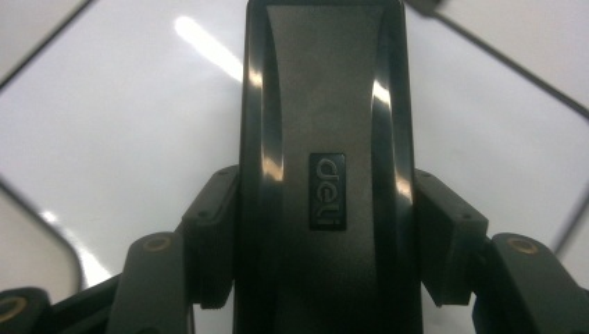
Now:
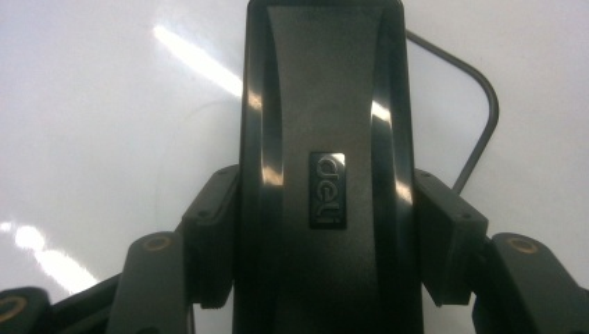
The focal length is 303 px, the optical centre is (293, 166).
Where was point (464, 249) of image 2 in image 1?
on the gripper
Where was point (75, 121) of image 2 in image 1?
[176, 124]
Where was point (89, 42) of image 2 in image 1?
[193, 43]
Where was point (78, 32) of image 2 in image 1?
[182, 32]
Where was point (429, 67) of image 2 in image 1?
[539, 103]
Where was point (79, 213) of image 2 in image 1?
[176, 219]
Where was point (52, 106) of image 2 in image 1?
[152, 105]
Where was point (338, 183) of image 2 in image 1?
moved
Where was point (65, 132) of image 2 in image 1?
[165, 134]
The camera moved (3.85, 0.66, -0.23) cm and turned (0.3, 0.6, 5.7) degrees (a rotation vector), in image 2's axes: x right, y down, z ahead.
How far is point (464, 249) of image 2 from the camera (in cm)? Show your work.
In image 1: it moves with the camera, so can't triangulate
Depth ≈ 6.5 cm
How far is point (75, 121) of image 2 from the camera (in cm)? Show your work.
In image 1: (176, 124)
Lens distortion: small
Without the rotation = (176, 124) rotated by (-0.3, -0.6, -5.7) degrees = (169, 137)
Parallax in x = 169 - 75 = 94 px
Pixels from centre = 169 - 293 = -124 px
Depth = (focal length × move right - pixels from centre × move ahead) / parallax = (303 × 3.85 - (-124) × (-0.23)) / 94 = (1166.55 - 28.52) / 94 = 1138.03 / 94 = 12.1 cm
